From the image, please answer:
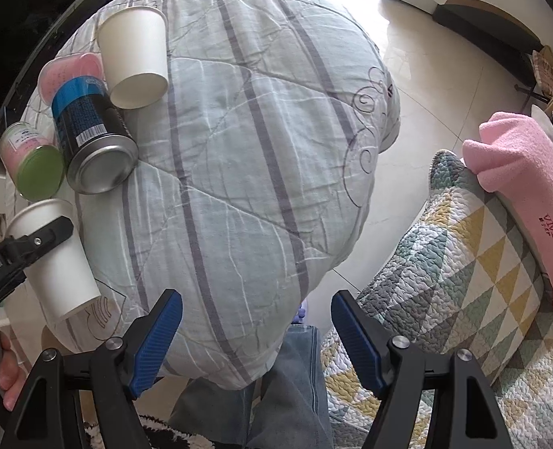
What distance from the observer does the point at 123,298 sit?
0.174 metres

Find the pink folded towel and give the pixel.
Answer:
(532, 204)

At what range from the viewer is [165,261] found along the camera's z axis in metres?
0.170

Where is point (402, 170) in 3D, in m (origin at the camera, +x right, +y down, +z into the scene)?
(0.488, -0.207, 0.850)

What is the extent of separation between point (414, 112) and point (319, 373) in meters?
1.011

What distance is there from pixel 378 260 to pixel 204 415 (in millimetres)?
742

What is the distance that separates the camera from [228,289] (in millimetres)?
163

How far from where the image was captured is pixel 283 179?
163 mm

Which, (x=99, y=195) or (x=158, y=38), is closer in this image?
(x=158, y=38)

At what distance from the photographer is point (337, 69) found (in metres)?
0.162

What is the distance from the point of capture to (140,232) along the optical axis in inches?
6.88

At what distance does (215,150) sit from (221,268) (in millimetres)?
85

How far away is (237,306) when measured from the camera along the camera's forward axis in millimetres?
164

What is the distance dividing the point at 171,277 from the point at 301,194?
0.111 metres

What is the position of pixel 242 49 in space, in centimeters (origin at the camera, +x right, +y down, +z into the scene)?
(-2.6, -15.2, 17.2)

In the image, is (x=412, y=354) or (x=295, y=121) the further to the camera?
(x=295, y=121)

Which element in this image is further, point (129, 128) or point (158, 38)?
point (129, 128)

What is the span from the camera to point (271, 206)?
0.164 m
